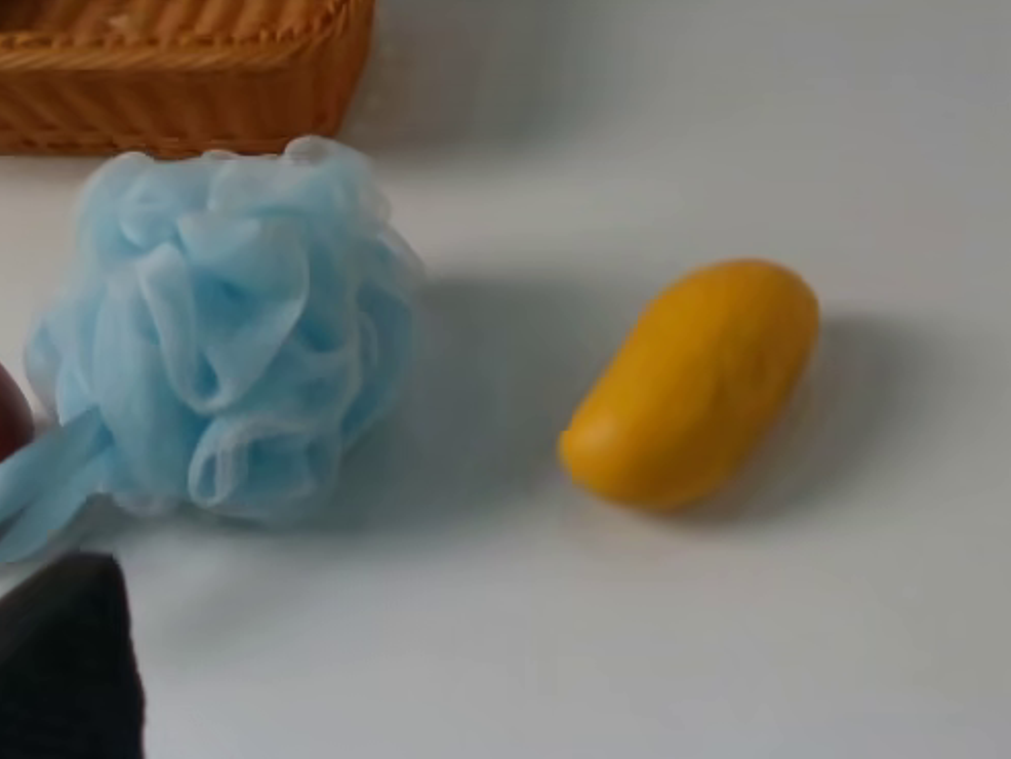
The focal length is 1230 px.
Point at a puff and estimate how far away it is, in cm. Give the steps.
Location: (226, 331)
Edge pixels: (35, 322), (351, 449)
Size in pixels = sqrt((351 - 35)**2 + (449 - 322)**2) = 341 px
Real size ~ 12.0 cm
Depth = focal length * real size / size in pixels = 1230 * 12.0 / 341 = 43.3 cm
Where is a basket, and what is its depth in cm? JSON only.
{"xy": [144, 60], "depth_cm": 52.9}
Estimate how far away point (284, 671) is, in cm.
42.5
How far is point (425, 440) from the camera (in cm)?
48.4
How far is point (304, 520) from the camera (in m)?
0.464
